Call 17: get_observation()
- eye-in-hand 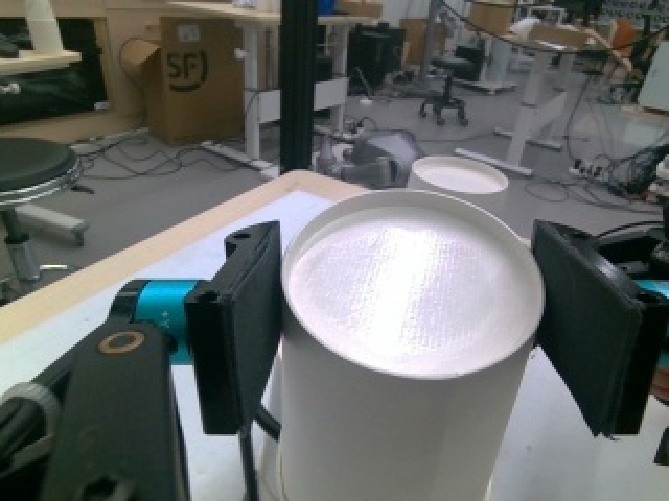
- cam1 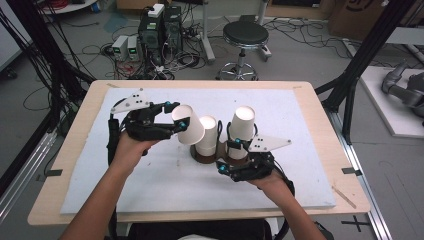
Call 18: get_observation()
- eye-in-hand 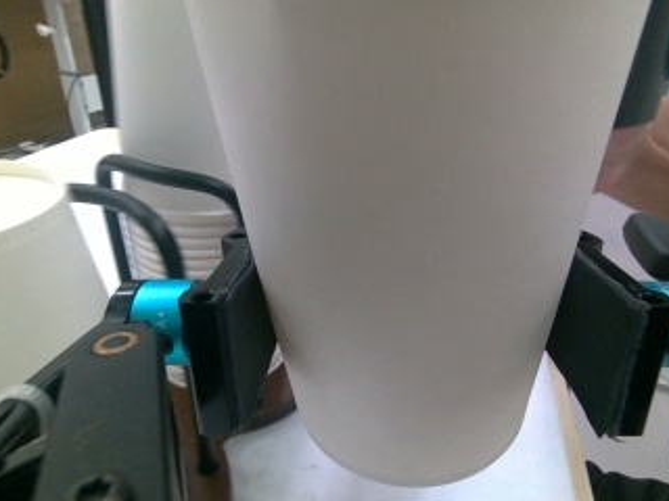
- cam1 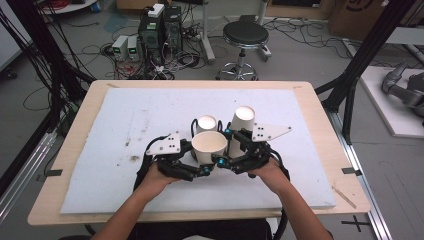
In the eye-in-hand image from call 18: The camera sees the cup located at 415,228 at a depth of 0.2 ft.
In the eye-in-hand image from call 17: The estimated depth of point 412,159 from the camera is 6.8 ft.
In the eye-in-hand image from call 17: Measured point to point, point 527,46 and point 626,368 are 8.1 ft apart.
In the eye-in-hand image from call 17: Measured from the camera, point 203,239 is 1.8 ft away.
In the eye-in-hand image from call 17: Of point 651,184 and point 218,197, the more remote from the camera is point 651,184.
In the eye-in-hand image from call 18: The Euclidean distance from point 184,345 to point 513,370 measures 0.2 ft.
